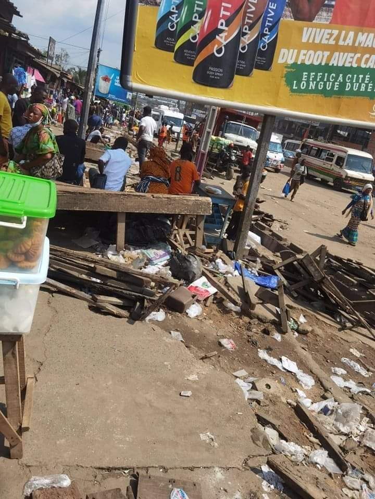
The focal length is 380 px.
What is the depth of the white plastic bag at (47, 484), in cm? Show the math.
Endpoints: (23, 491), (70, 480)
Physical span ≈ 31.8 cm
Span in the image = √((70 - 23)² + (491 - 480)²) = 48 px
Distance = focal length × physical span / span in the image = 380 × 31.8 / 48 = 251.8 cm
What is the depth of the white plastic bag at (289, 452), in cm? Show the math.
Endpoints: (275, 443), (303, 459)
Physical span ≈ 27.5 cm
Span in the image = √((303 - 275)² + (459 - 443)²) = 32 px
Distance = focal length × physical span / span in the image = 380 × 27.5 / 32 = 326.6 cm
